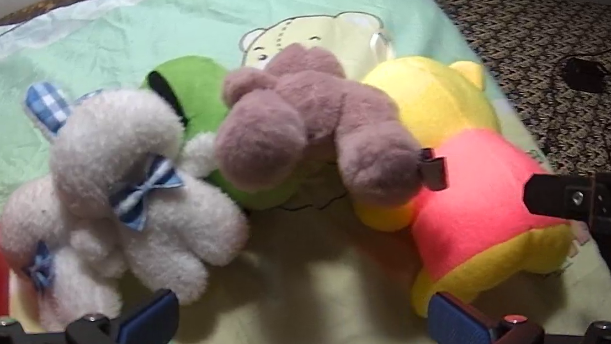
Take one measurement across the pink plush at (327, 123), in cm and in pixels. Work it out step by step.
Physical size ≈ 8.1 cm
Edge pixels: (229, 112), (408, 132)
Size in pixels = √((408 − 229)² + (132 − 112)²) = 180 px
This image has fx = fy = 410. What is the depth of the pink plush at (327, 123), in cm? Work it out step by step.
Depth = focal length × physical size ÷ size in pixels = 410 × 8.1 ÷ 180 = 18.4 cm
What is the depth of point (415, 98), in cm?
24.7
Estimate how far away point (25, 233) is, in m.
0.200
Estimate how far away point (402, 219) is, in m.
0.248
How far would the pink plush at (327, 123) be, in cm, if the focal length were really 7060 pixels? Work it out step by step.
Depth = focal length × physical size ÷ size in pixels = 7060 × 8.1 ÷ 180 = 317.7 cm
